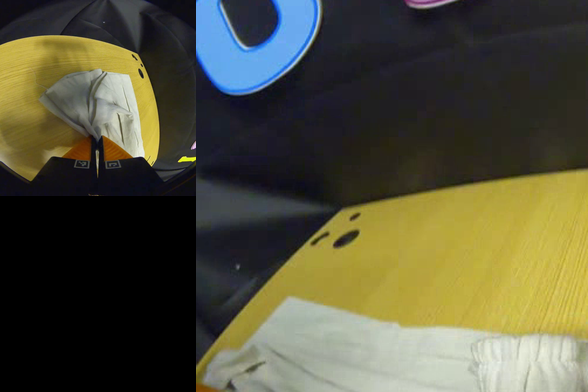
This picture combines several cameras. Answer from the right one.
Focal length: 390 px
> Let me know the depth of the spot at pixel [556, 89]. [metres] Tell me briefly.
About 0.452 m.
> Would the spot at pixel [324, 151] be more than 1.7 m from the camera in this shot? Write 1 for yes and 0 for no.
0
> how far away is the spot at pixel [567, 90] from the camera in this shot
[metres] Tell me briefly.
Estimated at 0.446 m.
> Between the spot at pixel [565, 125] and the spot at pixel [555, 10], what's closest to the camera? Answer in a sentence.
The spot at pixel [555, 10] is closest.
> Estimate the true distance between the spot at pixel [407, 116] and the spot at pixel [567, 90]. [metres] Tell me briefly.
Somewhere around 0.242 m.
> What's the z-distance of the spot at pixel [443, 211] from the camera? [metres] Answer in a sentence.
It's about 0.590 m away.
